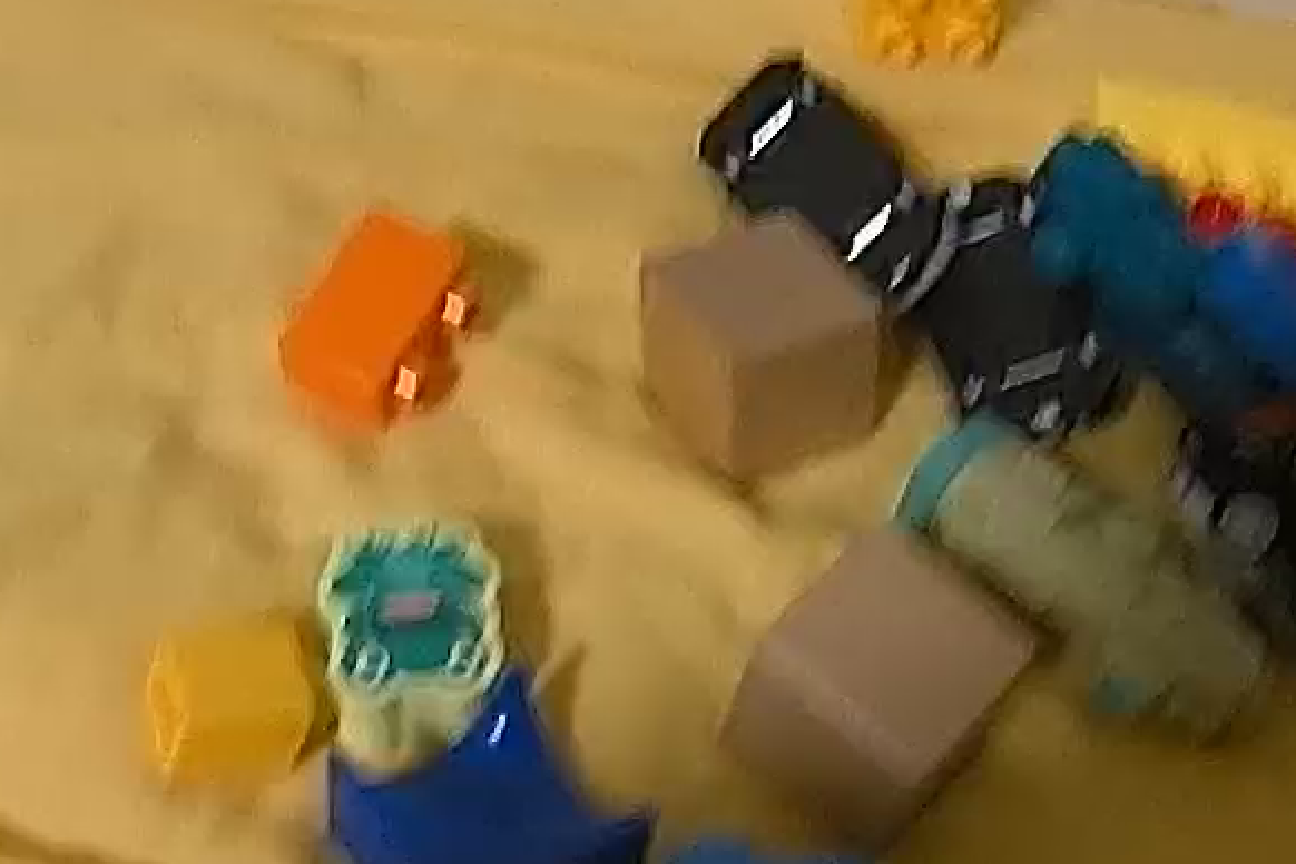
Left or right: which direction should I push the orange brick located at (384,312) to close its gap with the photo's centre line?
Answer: right
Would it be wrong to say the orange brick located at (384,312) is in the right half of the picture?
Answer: yes
